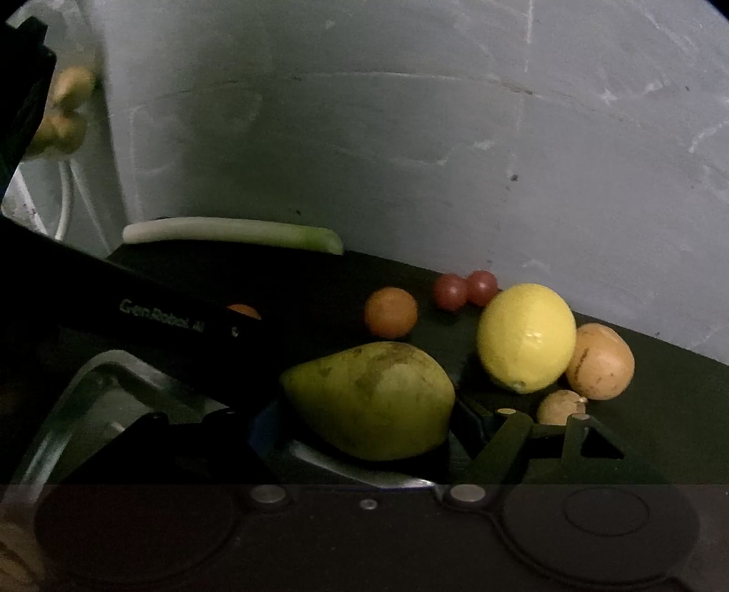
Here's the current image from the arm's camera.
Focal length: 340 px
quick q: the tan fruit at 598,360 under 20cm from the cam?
yes
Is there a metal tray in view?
yes
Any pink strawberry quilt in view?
no
